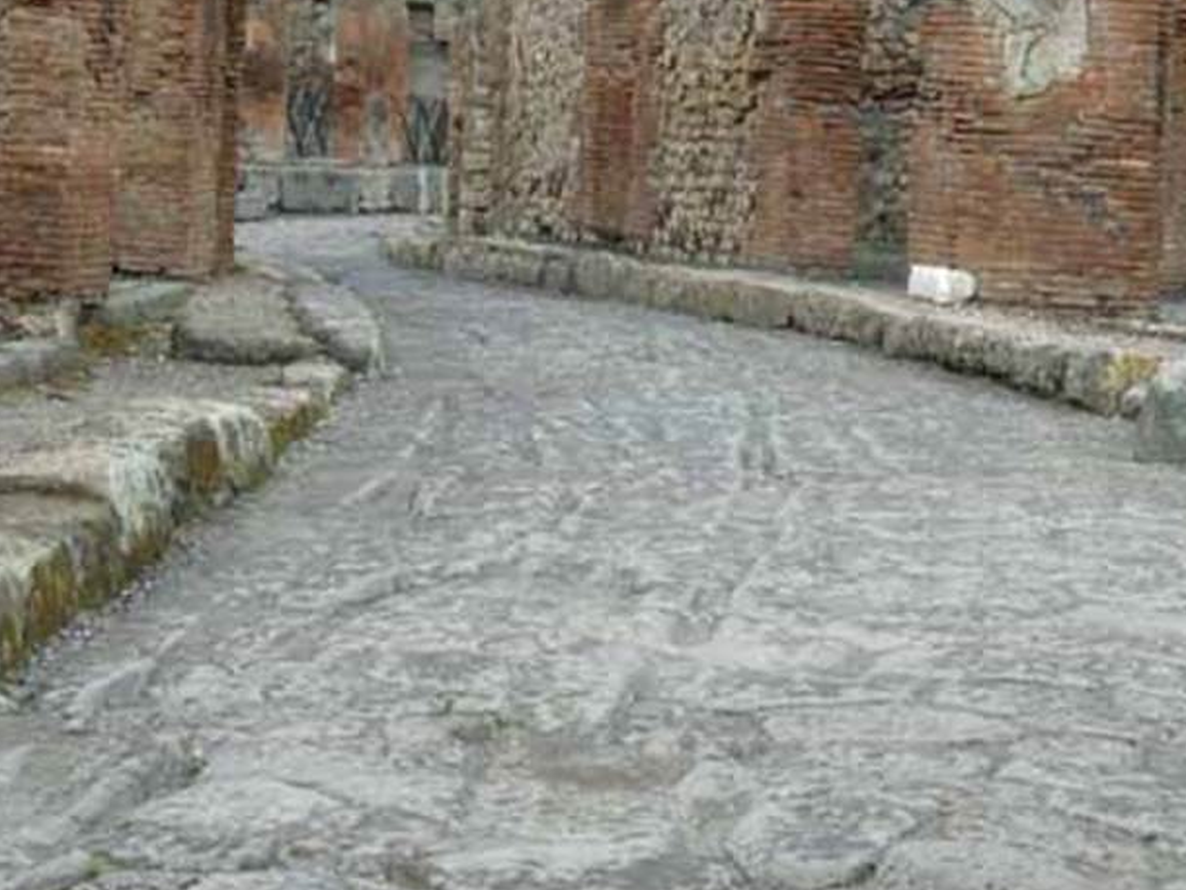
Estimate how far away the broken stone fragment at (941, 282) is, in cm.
1615.6
